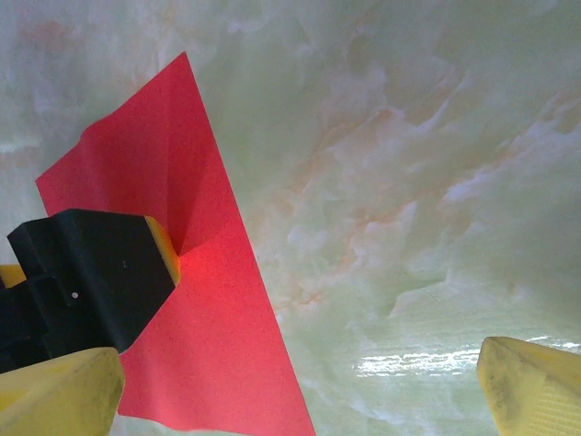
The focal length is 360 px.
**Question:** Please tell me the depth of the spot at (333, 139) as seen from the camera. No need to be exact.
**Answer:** 0.13 m

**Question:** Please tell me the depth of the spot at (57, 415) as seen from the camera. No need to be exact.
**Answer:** 0.07 m

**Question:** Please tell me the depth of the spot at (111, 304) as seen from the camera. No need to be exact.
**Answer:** 0.14 m

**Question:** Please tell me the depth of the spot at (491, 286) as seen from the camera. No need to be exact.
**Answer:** 0.11 m

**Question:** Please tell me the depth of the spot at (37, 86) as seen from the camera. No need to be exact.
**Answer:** 0.25 m

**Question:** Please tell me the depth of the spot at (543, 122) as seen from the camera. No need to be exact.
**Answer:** 0.10 m

